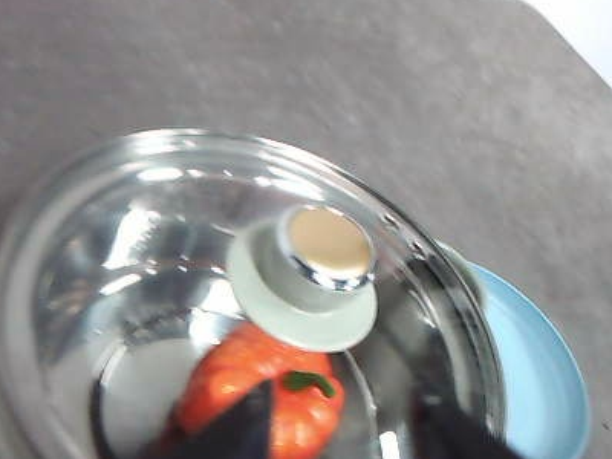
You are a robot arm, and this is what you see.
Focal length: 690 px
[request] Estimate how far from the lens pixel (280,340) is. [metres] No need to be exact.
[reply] The camera is 0.28 metres from pixel (280,340).
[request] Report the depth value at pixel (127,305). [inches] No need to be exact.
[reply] Looks like 15 inches.
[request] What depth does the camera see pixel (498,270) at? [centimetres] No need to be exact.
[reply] 64 centimetres from the camera.
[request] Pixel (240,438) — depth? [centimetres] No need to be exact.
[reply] That's 10 centimetres.
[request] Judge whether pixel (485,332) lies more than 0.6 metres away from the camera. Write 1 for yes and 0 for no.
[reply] 0
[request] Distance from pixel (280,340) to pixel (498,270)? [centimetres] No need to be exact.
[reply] They're about 41 centimetres apart.
